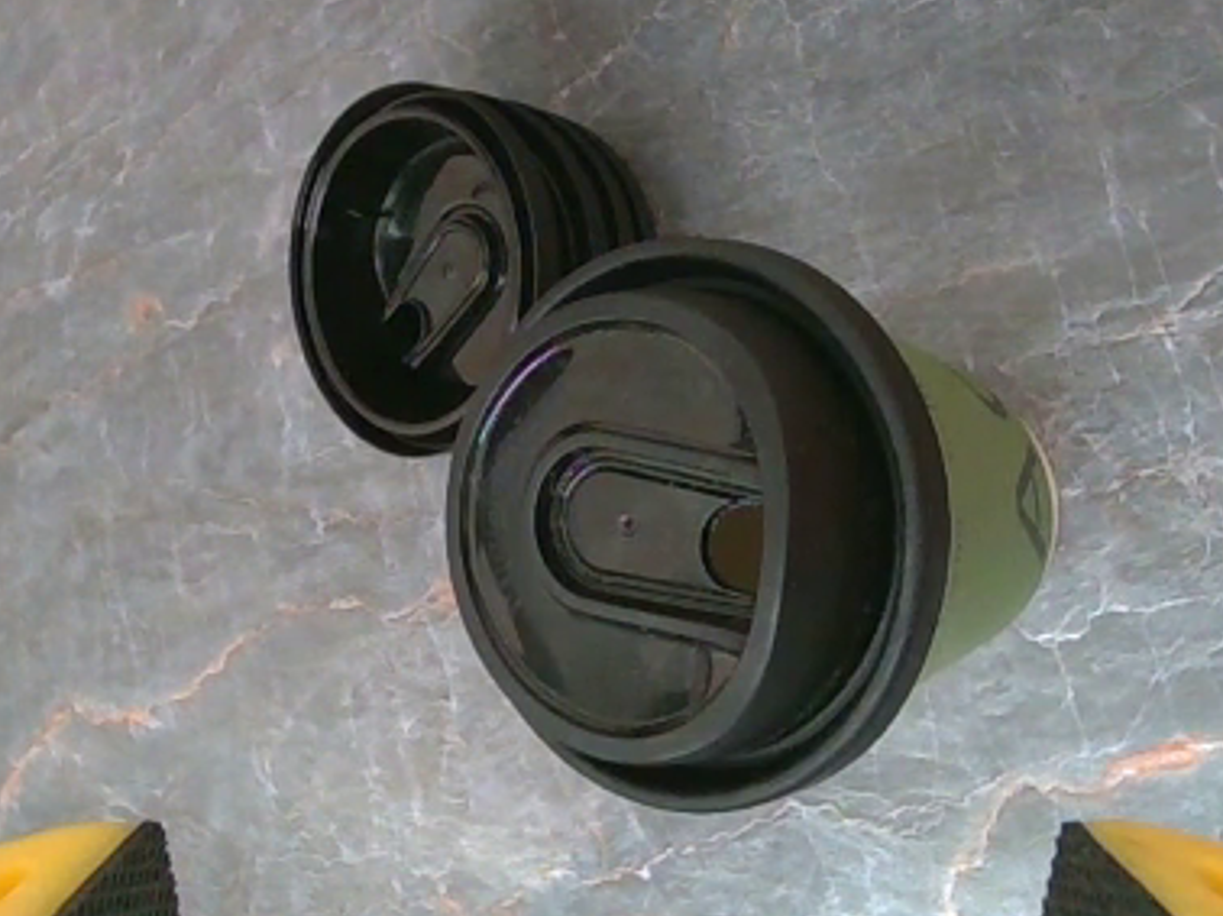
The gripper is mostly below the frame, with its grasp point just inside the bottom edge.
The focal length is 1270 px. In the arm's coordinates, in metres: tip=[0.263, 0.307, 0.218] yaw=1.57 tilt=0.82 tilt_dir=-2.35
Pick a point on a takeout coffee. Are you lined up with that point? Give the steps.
Takeout coffee: at (723, 525)
Where the gripper would land if it went straight down: (1213, 649)
Offset right in the image ≈ -0.041 m
Offset up in the image ≈ 0.025 m
Image right, in the arm's axes = (cos(yaw), sin(yaw)) = (cos(1.57), sin(1.57)) = (0.001, 1.000)
Image up, in the arm's axes = (-sin(yaw), cos(yaw)) = (-1.000, 0.001)
Move = offset right · image right + offset up · image up = -0.041 · (0.001, 1.000) + 0.025 · (-1.000, 0.001) = (-0.025, -0.041) m
Goal = tip + move = (0.263, 0.307) + (-0.025, -0.041) = (0.238, 0.266) m
Distance to move = √((-0.025)² + (-0.041)²) = 0.048 m
Lined up (within 0.02 m)? 0.048 ≥ 0.02, so no
